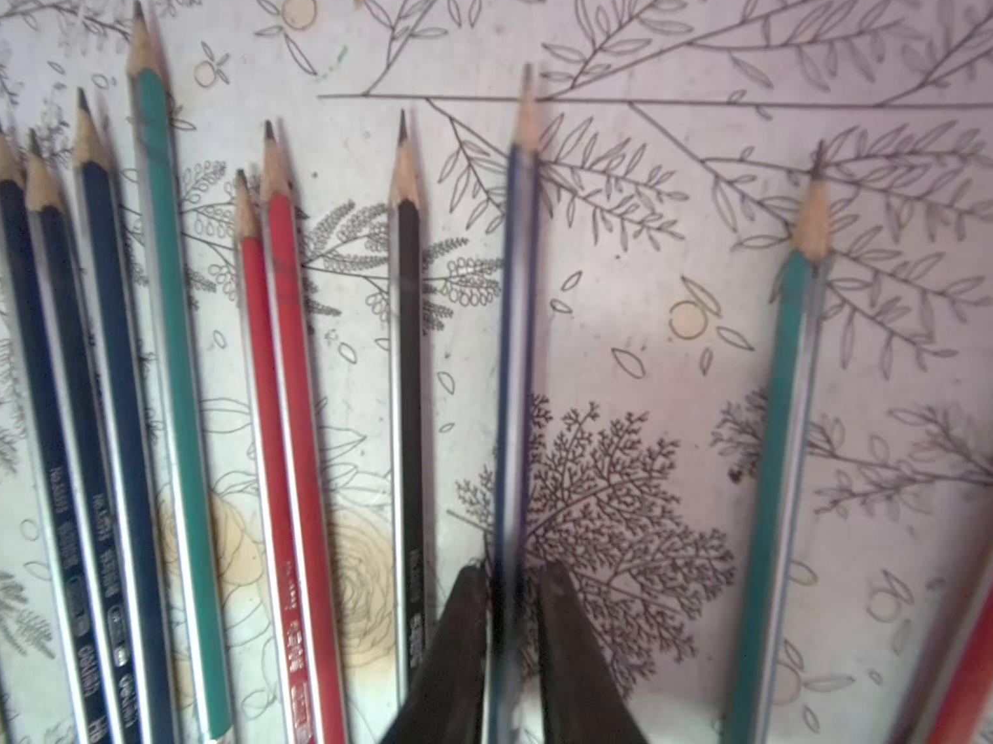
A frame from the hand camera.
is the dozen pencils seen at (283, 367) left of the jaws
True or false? true
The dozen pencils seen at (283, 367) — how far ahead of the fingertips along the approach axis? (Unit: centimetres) Around 2.4 centimetres forward.
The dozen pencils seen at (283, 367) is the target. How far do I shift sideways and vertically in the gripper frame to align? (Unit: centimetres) Go 5.2 centimetres left and 3.9 centimetres up.
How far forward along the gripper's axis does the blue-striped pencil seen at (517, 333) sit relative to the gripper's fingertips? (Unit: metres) It's 0.021 metres.
